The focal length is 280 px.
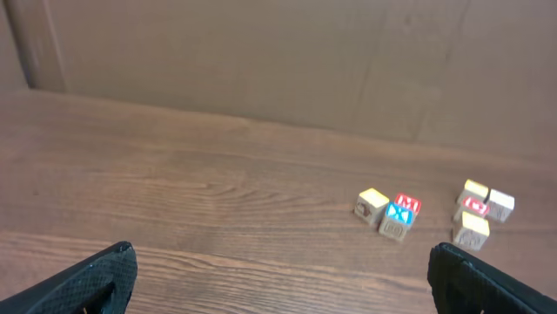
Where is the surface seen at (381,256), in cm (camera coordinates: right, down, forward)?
(11.8, 11.4, 32.5)

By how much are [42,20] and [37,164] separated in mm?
375

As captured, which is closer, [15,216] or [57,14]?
[15,216]

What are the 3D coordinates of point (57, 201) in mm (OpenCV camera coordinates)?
(-265, 51, 332)

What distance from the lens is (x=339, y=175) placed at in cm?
46.6

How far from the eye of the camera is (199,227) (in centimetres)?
32.9

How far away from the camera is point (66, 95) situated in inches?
23.71

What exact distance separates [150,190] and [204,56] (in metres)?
0.323

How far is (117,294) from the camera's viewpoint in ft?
0.264

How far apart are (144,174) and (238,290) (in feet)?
0.744

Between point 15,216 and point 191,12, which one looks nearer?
point 15,216

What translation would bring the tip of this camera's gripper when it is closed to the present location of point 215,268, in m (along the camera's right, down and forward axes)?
(-0.064, 0.077, 0.189)

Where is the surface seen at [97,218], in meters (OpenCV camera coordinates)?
(-0.206, 0.069, 0.318)

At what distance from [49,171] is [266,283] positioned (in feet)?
1.090

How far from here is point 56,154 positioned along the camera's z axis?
0.413 metres

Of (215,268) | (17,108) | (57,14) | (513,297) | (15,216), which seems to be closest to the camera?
(513,297)

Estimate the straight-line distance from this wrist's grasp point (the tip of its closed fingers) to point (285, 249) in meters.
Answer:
0.232

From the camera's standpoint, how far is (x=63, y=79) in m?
0.628

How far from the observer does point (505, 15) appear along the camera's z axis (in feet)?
1.677

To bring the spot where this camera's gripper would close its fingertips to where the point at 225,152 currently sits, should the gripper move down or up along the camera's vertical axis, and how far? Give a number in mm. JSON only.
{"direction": "up", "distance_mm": 43}

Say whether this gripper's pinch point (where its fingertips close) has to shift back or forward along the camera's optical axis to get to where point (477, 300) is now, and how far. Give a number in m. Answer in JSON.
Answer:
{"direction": "back", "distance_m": 0.027}

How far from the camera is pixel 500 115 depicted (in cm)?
59.8

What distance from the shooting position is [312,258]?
0.311 meters

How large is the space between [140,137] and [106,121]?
0.094m

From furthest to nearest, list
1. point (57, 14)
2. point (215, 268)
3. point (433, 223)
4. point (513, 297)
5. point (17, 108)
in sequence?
point (57, 14) → point (17, 108) → point (433, 223) → point (215, 268) → point (513, 297)

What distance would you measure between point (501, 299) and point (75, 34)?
2.483ft

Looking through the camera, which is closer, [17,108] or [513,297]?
[513,297]
